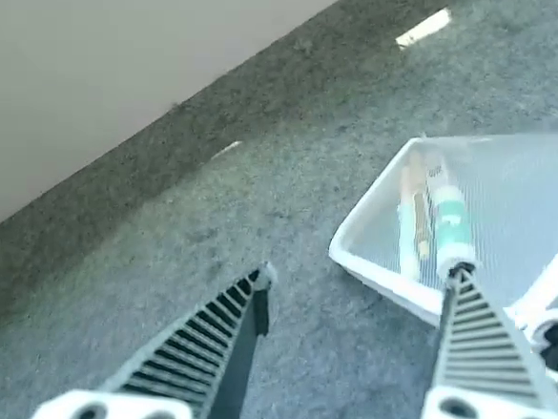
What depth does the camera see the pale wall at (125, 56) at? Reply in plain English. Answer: Somewhere near 42.5 centimeters.
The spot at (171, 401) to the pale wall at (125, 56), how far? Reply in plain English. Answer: 41.1 centimeters
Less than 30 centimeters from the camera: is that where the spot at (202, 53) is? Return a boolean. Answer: False
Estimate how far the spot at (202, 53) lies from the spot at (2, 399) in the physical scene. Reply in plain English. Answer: I'd say 39.8 centimeters.
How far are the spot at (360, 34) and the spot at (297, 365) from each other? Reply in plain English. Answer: I get 33.9 centimeters.
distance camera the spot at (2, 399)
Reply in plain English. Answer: 42.0 centimeters or so.
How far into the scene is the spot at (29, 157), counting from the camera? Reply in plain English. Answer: It's roughly 46.6 centimeters from the lens.
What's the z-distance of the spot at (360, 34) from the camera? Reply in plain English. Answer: About 45.9 centimeters from the camera.
